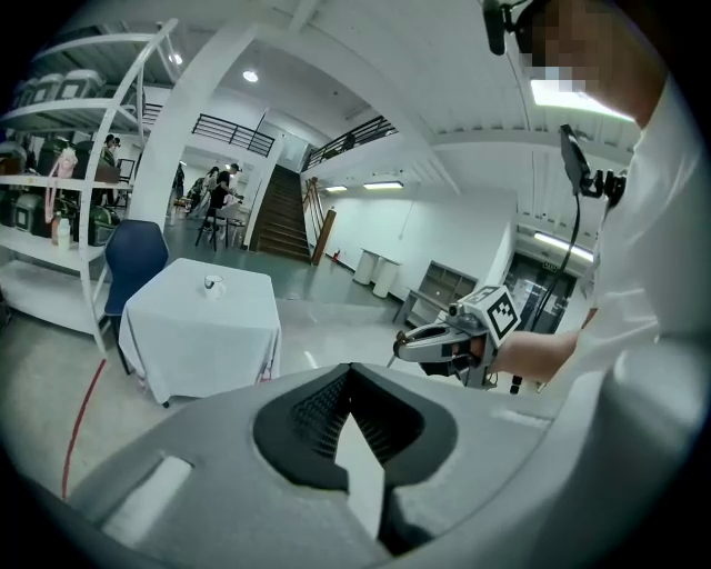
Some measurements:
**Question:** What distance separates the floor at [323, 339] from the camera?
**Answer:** The camera is 180.6 centimetres from the floor at [323, 339].

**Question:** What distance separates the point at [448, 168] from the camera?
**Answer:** The camera is 213.4 centimetres from the point at [448, 168].

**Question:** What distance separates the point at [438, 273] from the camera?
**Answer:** The camera is 267.1 centimetres from the point at [438, 273].

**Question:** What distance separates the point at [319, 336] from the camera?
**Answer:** The camera is 183.4 centimetres from the point at [319, 336].

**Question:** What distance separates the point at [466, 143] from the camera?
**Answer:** The camera is 144.4 centimetres from the point at [466, 143].

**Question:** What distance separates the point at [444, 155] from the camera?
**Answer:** The camera is 197.7 centimetres from the point at [444, 155].

